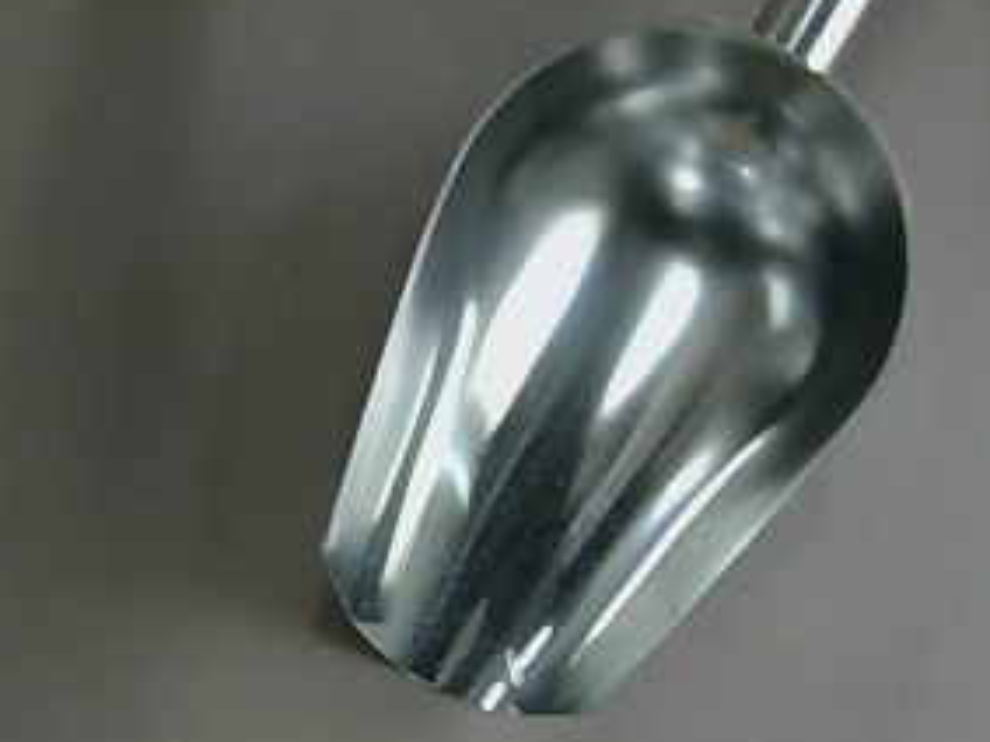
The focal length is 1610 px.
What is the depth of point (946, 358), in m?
0.376
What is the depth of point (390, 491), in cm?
34.4
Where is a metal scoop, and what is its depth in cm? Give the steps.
Pixel: (648, 309)
Opposite edges: (487, 118), (899, 302)
Apparent size = sqrt((899 - 487)**2 + (302 - 118)**2) = 451 px
Actual size ~ 9.5 cm
Depth = focal length * actual size / apparent size = 1610 * 9.5 / 451 = 33.9 cm
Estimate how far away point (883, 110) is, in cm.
37.8
